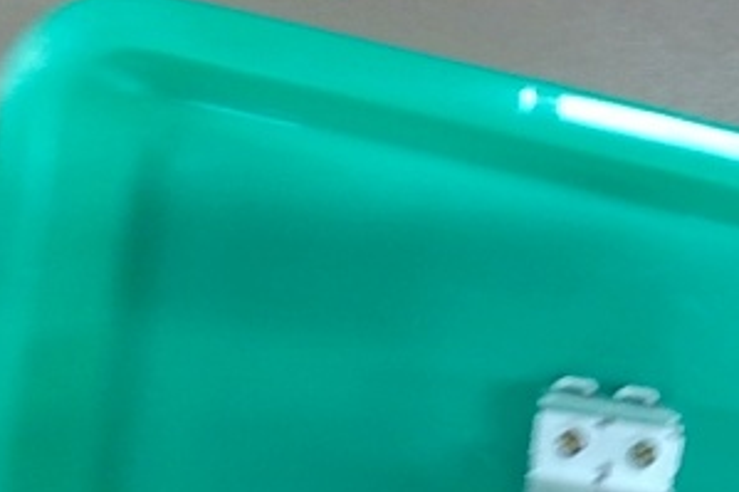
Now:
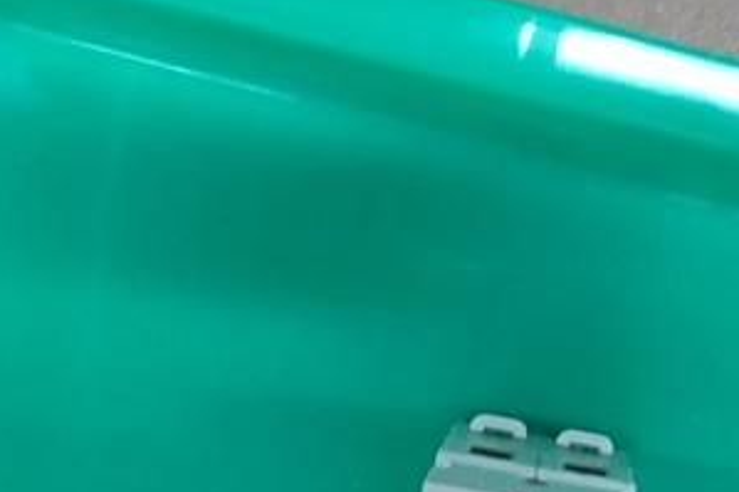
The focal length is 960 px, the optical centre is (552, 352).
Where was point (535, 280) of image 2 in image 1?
[598, 281]
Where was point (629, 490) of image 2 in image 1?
[675, 416]
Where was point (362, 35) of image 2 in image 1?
[488, 116]
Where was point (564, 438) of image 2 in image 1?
[622, 393]
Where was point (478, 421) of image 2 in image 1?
[562, 381]
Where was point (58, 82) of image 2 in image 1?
[262, 150]
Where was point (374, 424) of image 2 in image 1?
[483, 387]
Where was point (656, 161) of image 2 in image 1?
[682, 196]
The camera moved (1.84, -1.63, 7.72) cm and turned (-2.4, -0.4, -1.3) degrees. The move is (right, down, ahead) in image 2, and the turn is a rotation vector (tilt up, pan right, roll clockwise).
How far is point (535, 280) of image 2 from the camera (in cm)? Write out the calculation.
In image 1: (598, 281)
Lens distortion: small
Corrected for the turn = (598, 281) rotated by (2.4, 0.4, 1.3) degrees = (607, 242)
Parallax in x = 607 − 535 = 72 px
Pixels from centre = 607 − 552 = 55 px
Depth = (focal length × move right − pixels from centre × move ahead) ÷ parallax = (960 × 1.84 − 55 × 7.72) ÷ 72 = (1766.4 − 424.6) ÷ 72 = 1341.8 ÷ 72 = 18.6 cm
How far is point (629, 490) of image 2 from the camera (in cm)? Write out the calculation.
In image 1: (675, 416)
Lens distortion: small
Corrected for the turn = (675, 416) rotated by (2.4, 0.4, 1.3) degrees = (681, 379)
Parallax in y = 379 − 490 = -111 px
Pixels from centre = 379 − 352 = 27 px
Depth = (focal length × move down − pixels from centre × move ahead) ÷ parallax = (960 × (-1.63) − 27 × 7.72) ÷ (-111) = (-1564.8 − 208.44) ÷ (-111) = -1773.24 ÷ (-111) = 16.0 cm
